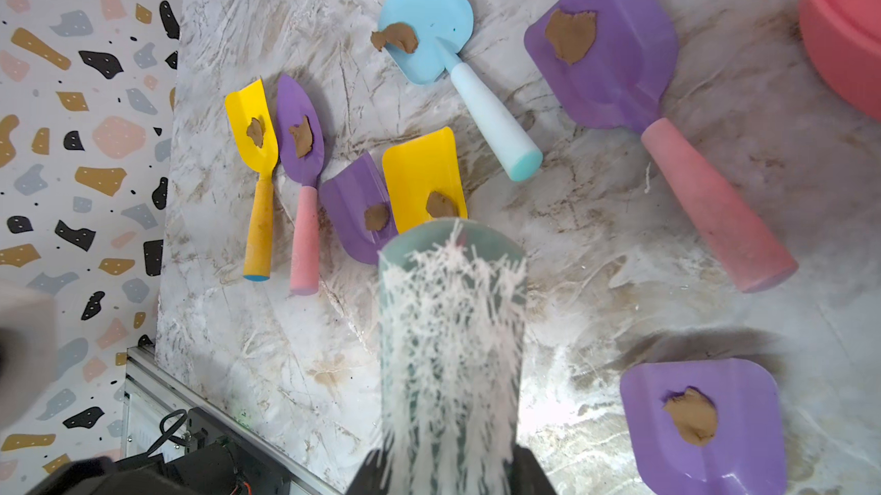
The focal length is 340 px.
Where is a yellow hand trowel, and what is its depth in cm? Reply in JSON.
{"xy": [248, 113], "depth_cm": 38.7}
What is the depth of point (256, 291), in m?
0.406
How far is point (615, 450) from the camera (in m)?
0.226
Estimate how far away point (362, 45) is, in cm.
32.7
